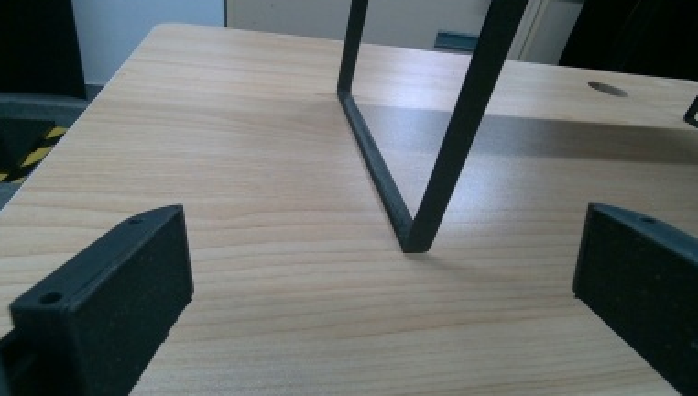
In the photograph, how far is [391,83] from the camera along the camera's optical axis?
0.393m

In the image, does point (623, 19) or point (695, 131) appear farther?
point (623, 19)

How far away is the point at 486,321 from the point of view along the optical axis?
16.5cm

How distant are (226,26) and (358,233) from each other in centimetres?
141.5

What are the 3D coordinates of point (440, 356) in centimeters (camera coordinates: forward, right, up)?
(14.7, 3.4, -5.8)

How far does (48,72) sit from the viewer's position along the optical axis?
1261 mm

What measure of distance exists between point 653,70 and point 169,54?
1665mm

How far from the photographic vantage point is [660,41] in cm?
134.9

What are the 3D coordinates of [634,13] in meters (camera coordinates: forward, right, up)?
(1.332, 0.952, 0.615)

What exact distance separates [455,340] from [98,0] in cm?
155.5

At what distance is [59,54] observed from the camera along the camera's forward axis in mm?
1230

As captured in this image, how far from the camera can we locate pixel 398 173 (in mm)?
245

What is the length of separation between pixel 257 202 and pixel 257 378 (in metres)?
0.095

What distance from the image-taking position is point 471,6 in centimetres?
124.1

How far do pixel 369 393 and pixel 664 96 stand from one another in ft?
1.987

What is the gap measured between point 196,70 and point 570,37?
5.002ft

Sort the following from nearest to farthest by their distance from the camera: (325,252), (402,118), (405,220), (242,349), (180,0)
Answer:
(242,349) < (325,252) < (405,220) < (402,118) < (180,0)

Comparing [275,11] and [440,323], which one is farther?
[275,11]

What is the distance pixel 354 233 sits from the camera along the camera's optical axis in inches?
7.70

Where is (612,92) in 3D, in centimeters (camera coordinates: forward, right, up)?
(50.6, 33.4, 13.4)

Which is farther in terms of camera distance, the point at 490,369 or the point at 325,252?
the point at 325,252

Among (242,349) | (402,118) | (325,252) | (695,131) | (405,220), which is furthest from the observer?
(695,131)

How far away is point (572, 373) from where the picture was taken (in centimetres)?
15.2
